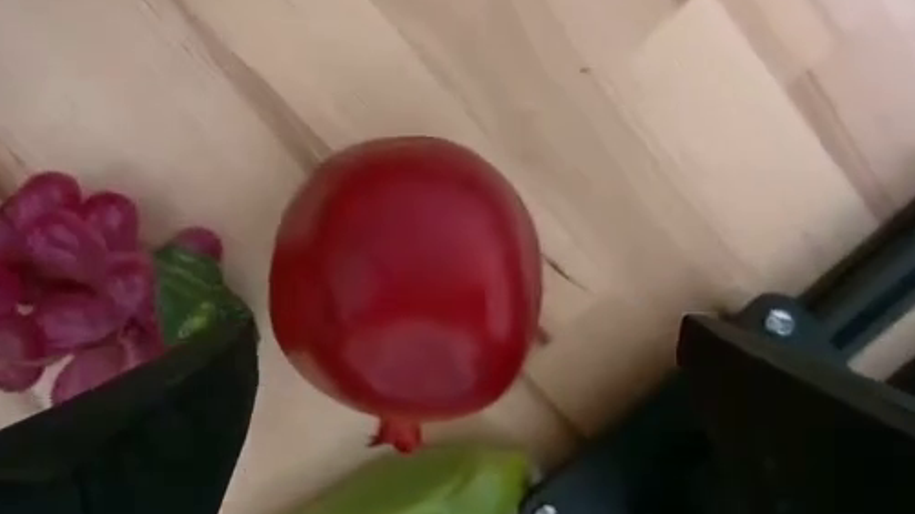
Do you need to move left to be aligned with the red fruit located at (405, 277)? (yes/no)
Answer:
yes
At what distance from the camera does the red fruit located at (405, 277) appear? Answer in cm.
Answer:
13.5 cm
